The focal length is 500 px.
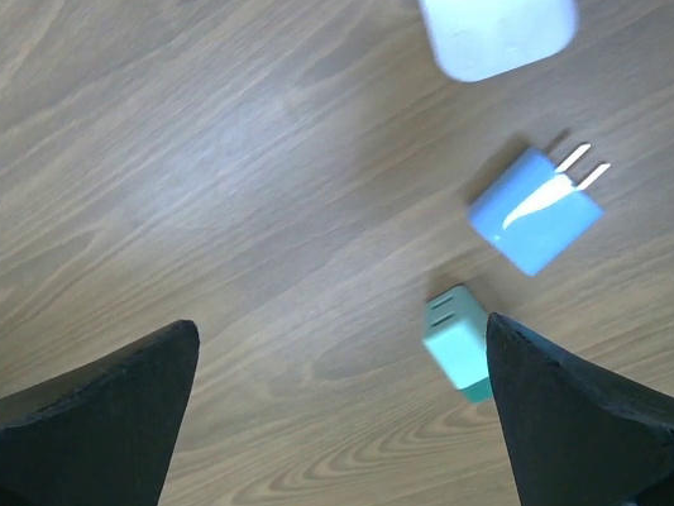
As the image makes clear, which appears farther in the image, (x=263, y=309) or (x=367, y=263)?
(x=263, y=309)

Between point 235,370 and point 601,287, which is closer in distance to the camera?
point 601,287

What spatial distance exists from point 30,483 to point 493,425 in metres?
0.272

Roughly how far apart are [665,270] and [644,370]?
0.201 ft

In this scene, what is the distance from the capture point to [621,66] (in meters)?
0.212

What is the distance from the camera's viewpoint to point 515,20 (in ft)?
0.638

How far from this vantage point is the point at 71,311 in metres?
0.312

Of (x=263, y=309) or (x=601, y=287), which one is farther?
(x=263, y=309)

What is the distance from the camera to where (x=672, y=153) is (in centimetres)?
22.2

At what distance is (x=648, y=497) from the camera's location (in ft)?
0.206

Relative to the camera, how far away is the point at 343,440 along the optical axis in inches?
12.60

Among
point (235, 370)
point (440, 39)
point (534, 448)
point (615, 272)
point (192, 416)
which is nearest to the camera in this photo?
point (534, 448)

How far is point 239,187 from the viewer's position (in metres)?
0.263

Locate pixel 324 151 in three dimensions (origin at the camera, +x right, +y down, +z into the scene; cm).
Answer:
(-0.6, -5.0, 24.8)

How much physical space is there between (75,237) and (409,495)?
10.46 inches

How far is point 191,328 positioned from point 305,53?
0.143m

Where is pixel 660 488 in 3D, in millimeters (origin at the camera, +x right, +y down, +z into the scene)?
(41, 30, 60)

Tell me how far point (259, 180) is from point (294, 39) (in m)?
0.070

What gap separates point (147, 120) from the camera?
257 millimetres

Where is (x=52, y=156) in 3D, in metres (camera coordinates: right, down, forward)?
(-0.152, -0.052, 0.273)

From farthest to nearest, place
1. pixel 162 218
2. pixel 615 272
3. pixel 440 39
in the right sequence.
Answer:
pixel 162 218
pixel 615 272
pixel 440 39

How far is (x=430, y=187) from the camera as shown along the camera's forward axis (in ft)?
0.810

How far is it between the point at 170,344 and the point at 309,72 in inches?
6.01
